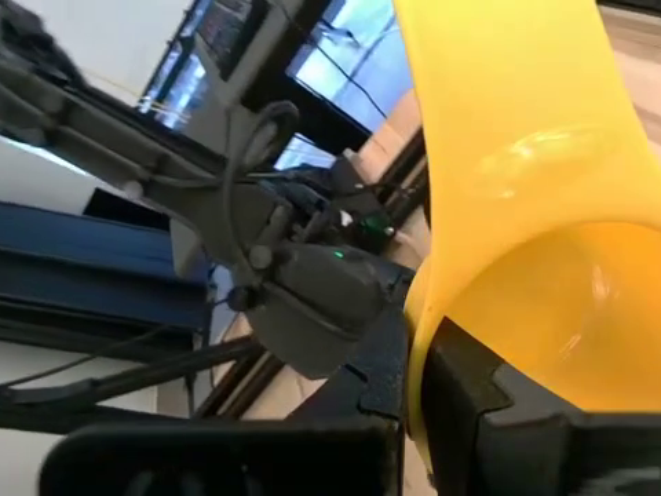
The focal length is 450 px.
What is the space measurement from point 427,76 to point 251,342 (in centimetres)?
52.5

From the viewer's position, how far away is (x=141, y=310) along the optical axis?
270.2 cm

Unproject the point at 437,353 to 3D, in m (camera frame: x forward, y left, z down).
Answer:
(0.079, -0.019, 0.019)

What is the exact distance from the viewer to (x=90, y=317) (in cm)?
257.0

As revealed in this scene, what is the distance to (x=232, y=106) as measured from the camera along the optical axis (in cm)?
79.3

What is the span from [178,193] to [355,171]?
34.1 cm

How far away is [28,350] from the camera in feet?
8.535

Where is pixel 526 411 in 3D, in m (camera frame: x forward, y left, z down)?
(0.058, -0.026, 0.022)

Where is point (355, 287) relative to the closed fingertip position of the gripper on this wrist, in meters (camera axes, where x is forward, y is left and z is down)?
(0.121, 0.007, 0.001)

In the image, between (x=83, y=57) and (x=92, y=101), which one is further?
(x=83, y=57)

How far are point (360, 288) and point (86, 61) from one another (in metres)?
2.887

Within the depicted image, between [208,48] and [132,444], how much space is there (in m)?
1.033

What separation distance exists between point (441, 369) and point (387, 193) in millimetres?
483

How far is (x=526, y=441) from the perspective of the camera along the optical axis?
45mm

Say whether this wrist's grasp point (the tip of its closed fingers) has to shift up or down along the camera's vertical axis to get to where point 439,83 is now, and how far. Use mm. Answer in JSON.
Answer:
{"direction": "up", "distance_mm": 57}

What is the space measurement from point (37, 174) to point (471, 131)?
343.5 cm

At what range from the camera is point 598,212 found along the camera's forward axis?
89 millimetres

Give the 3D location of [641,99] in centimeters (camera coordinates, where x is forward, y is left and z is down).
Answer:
(34.9, -25.9, -12.4)

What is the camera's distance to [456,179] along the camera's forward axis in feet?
0.312

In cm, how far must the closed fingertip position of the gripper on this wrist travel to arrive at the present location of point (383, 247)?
42.5

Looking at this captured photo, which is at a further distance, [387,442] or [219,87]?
[219,87]

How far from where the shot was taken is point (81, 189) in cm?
309.9

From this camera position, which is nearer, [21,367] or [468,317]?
[468,317]

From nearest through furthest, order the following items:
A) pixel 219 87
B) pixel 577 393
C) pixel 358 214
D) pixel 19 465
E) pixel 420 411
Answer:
1. pixel 420 411
2. pixel 577 393
3. pixel 358 214
4. pixel 219 87
5. pixel 19 465

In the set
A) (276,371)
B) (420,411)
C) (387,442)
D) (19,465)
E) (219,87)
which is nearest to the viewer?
(387,442)

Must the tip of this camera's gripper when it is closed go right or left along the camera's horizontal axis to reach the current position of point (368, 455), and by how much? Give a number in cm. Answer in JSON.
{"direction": "left", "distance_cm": 1.7}

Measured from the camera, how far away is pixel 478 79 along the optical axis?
10.2 cm
